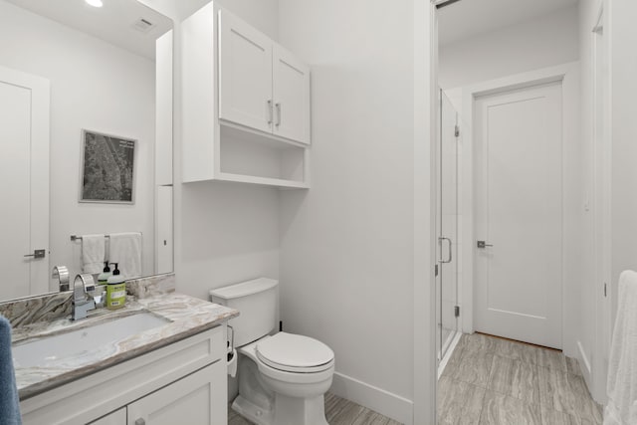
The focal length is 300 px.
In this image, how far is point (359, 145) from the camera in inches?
73.5

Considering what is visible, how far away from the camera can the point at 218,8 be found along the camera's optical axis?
1472mm

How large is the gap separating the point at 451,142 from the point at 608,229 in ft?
5.04

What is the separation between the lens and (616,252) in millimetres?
1184

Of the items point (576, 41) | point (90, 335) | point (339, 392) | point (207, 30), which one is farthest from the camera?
point (576, 41)

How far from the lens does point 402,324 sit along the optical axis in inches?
67.1

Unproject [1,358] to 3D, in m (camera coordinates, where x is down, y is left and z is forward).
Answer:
(0.28, 0.61, 0.58)

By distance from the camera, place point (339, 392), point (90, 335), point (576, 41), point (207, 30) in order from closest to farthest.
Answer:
point (90, 335) → point (207, 30) → point (339, 392) → point (576, 41)

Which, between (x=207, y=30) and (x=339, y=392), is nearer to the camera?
(x=207, y=30)

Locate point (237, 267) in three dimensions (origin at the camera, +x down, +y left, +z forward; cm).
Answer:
(35, 51, 193)

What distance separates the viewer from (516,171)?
9.05 ft

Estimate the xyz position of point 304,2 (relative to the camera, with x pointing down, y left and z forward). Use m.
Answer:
(-1.48, 0.10, 2.14)

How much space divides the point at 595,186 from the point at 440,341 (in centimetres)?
145

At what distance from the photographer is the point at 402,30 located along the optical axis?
1704mm

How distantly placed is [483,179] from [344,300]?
1913 millimetres

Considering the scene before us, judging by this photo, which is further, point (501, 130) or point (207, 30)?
point (501, 130)

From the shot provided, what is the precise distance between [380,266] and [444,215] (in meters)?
0.89

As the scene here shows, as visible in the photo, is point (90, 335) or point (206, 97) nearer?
point (90, 335)

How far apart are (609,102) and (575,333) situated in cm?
206

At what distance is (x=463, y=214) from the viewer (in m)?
2.92

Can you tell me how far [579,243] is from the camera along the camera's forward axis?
7.77 feet

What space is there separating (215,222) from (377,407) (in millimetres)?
1447

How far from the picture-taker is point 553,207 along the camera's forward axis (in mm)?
2590
